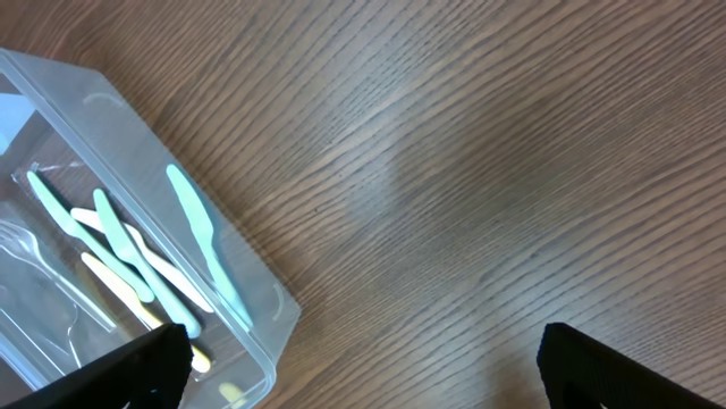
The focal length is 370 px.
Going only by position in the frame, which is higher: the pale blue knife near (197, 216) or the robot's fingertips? In the frame, the pale blue knife near (197, 216) appears higher than the robot's fingertips.
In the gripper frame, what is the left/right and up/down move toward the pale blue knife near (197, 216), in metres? Move the gripper 0.150 metres to the left and 0.079 metres down.
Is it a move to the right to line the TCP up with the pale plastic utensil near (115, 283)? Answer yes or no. no
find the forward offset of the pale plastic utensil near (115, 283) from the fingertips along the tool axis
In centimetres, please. 23.3 centimetres along the approach axis.
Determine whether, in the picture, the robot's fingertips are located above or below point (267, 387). The robot's fingertips appear above point (267, 387) in the picture.
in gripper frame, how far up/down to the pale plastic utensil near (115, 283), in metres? Go 0.159 metres down.
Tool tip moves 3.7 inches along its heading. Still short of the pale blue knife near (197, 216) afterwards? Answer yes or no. yes
